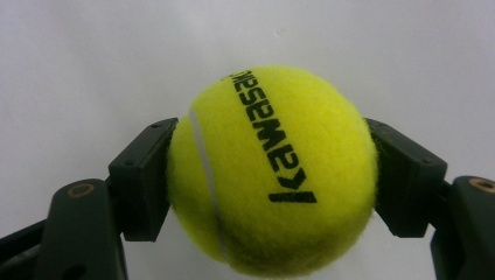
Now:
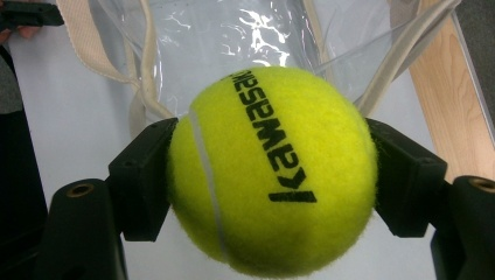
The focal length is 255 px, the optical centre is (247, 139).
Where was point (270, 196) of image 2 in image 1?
moved
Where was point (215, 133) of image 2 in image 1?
moved
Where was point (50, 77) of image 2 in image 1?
out of view
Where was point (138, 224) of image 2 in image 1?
on the gripper
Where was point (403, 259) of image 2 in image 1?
out of view
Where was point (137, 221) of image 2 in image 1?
on the gripper
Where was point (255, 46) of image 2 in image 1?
out of view
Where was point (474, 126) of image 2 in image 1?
out of view
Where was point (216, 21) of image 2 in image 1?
out of view
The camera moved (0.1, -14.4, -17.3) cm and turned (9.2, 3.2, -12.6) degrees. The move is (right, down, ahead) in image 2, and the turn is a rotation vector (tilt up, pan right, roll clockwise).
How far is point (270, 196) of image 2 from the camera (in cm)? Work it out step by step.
Match in image 1: it moved, so can't triangulate
Depth ≈ 6.2 cm
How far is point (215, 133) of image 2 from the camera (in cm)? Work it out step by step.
Match in image 1: it moved, so can't triangulate
Depth ≈ 7.2 cm
